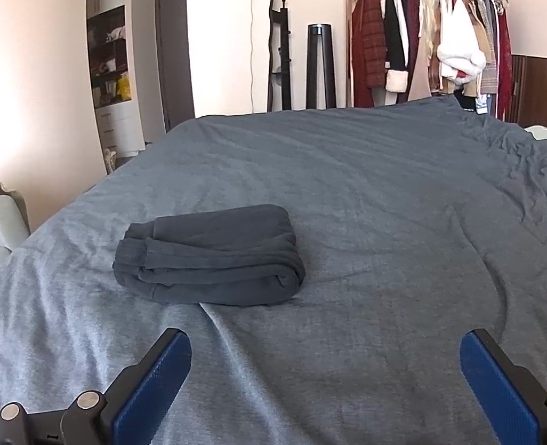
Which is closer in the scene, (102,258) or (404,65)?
(102,258)

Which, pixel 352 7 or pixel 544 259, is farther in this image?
pixel 352 7

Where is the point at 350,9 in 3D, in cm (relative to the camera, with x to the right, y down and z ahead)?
(39.2, -124.2, 157.4)

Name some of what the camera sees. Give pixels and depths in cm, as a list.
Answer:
- bed (382, 206): 62.4 cm
- pants (209, 255): 42.4 cm

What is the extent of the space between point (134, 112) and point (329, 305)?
11.891 feet

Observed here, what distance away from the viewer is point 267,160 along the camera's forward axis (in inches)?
36.86

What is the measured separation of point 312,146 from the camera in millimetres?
1046

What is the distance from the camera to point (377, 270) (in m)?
0.445

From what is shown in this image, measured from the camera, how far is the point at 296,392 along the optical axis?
0.261m

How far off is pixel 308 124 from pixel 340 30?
2.967 feet

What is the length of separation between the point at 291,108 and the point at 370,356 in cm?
198.4

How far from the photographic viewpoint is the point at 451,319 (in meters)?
0.335

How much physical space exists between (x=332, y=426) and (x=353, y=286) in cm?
22.2

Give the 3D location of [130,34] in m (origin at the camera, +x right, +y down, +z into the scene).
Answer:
(-1.623, -2.005, 2.895)

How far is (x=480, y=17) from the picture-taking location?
1256 millimetres

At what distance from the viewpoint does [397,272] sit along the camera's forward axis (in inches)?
17.08

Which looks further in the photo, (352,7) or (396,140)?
(352,7)

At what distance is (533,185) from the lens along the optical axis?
25.47 inches
